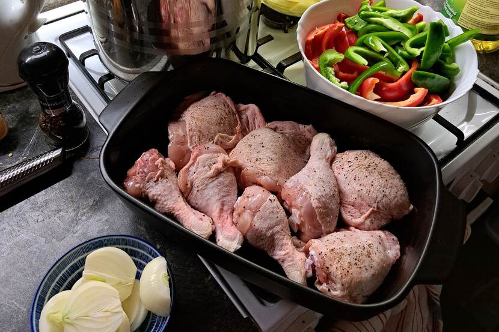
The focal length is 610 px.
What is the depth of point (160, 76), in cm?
68.9
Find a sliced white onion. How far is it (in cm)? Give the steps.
Location: (156, 287)
Edge pixels: (154, 259), (158, 315)
Span in the image = sqrt((158 - 154)**2 + (315 - 259)**2) = 56 px
Real span ~ 5.5 cm
Depth = focal length * real span / span in the image = 610 * 5.5 / 56 = 59.9 cm
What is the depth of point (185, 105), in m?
0.72
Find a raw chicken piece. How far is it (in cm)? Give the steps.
Location: (313, 193)
Edge pixels: (306, 241), (323, 132)
Span in the image = sqrt((323 - 306)**2 + (241 - 132)**2) = 110 px
Real span ~ 11.8 cm
Depth = focal length * real span / span in the image = 610 * 11.8 / 110 = 65.4 cm
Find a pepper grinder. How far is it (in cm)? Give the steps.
Location: (53, 95)
Edge pixels: (34, 43), (74, 150)
Span in the image = sqrt((74 - 34)**2 + (150 - 43)**2) = 114 px
Real span ~ 13.0 cm
Depth = focal length * real span / span in the image = 610 * 13.0 / 114 = 69.6 cm
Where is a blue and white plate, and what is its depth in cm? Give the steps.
Location: (77, 264)
Edge pixels: (41, 280), (170, 268)
Span in the image = sqrt((170 - 41)**2 + (280 - 268)**2) = 130 px
Real span ~ 12.9 cm
Depth = focal length * real span / span in the image = 610 * 12.9 / 130 = 60.5 cm
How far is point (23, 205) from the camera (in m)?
0.69
